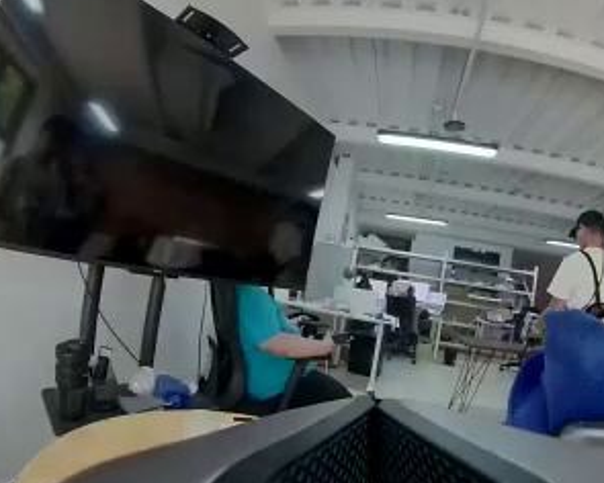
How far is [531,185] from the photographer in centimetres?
344.7

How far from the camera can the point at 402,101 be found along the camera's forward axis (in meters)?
2.882

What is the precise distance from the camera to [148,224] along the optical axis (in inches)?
33.75

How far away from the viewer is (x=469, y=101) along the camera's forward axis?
2494 millimetres

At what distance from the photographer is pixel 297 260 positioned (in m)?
1.281

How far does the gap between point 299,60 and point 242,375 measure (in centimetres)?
264.9

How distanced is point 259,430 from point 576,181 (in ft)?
14.895

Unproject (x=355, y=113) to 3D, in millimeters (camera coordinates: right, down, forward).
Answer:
(571, -1478, 3367)

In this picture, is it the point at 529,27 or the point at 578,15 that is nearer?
the point at 578,15

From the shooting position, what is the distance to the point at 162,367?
5.458 ft

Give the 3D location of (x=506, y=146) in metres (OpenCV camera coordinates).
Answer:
(2.298, -1.135, 2.954)

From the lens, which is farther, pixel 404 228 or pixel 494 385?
pixel 404 228

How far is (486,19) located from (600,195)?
318.0 cm

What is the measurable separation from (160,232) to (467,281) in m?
4.229

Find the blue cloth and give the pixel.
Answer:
(582, 371)

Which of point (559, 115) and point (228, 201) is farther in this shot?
point (559, 115)

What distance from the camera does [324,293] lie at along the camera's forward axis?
343.9 cm

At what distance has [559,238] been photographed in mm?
3492
